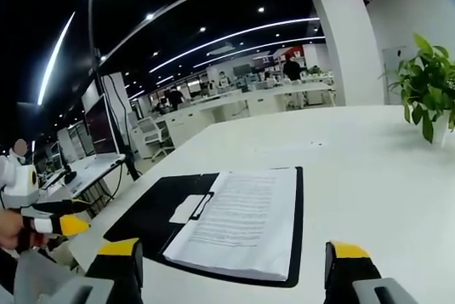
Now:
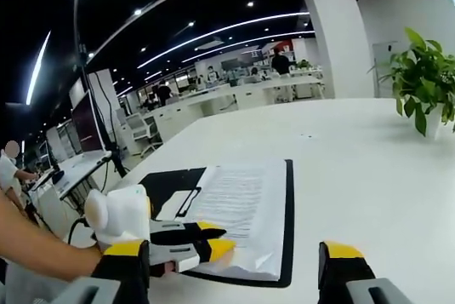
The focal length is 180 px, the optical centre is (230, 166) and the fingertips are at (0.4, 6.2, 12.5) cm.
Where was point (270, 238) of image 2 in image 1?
[279, 239]
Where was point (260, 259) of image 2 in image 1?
[269, 260]
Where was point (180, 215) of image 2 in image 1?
[194, 217]
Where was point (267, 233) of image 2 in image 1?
[277, 235]
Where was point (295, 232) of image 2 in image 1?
[303, 234]
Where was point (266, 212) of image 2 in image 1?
[276, 215]
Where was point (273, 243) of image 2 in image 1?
[282, 245]
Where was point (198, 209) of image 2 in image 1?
[211, 211]
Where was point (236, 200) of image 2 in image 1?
[248, 204]
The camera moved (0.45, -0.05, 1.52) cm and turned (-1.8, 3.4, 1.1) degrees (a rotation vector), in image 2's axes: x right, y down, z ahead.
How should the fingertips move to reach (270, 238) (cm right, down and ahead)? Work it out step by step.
In image 1: (279, 239)
Lens distortion: small
Without the rotation = (279, 239) rotated by (1.8, -3.4, -1.1) degrees = (268, 231)
Disparity in y = 231 - 238 = -7 px, too small to triangulate
Depth ≈ 24.3 cm
Right of the camera ≈ 5.8 cm
Down from the camera ≈ 10.4 cm
From the fingertips = (right, down, depth) - fingertips = (5.8, 10.4, 24.3) - (0.4, 6.2, 12.5) = (5.4, 4.2, 11.8) cm
Between the fingers? no
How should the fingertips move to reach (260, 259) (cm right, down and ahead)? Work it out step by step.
In image 1: (269, 260)
Lens distortion: too large to triangulate
Depth ≈ 21.4 cm
Right of the camera ≈ 4.0 cm
Down from the camera ≈ 12.4 cm
From the fingertips = (right, down, depth) - fingertips = (4.0, 12.4, 21.4) - (0.4, 6.2, 12.5) = (3.6, 6.2, 8.9) cm
Between the fingers? no
